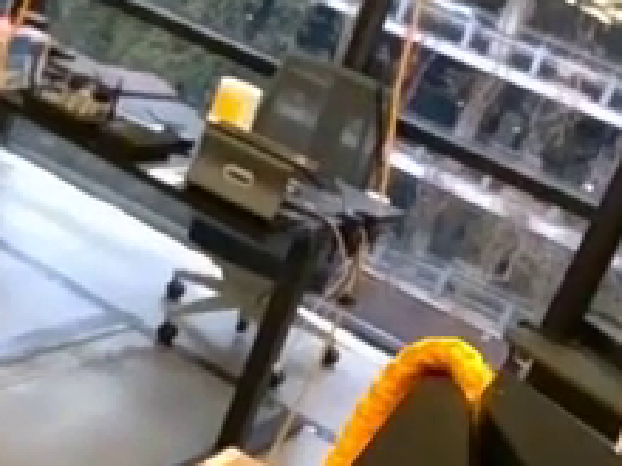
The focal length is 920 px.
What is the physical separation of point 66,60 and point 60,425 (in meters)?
0.988

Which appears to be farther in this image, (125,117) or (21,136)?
(21,136)

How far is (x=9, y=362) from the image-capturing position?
258.8 centimetres

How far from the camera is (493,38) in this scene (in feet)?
10.851

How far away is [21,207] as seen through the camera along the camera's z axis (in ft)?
12.011

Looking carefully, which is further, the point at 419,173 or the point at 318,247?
the point at 419,173

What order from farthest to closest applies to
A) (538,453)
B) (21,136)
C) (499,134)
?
1. (21,136)
2. (499,134)
3. (538,453)

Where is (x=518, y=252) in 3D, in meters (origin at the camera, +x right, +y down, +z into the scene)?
(0.778, 0.074, 3.368)

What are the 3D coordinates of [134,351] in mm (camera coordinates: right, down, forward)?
(-545, 372, 2893)

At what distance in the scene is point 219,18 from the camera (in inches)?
144.69

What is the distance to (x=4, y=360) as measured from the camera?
259.2cm

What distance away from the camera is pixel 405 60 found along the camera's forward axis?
3.425 m

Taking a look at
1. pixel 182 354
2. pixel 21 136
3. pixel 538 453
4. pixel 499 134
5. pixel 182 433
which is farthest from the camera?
pixel 21 136

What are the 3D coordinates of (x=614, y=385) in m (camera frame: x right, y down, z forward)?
(0.368, 0.185, 1.077)

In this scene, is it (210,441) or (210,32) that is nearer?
(210,441)

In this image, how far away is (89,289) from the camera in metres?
3.194

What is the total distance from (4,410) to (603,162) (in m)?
2.126

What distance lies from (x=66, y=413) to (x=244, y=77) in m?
1.676

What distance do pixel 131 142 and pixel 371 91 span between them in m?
1.258

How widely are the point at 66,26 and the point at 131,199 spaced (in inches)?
30.33

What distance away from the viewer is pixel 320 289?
240.0cm

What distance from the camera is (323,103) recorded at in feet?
10.420

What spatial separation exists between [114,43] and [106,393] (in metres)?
1.768
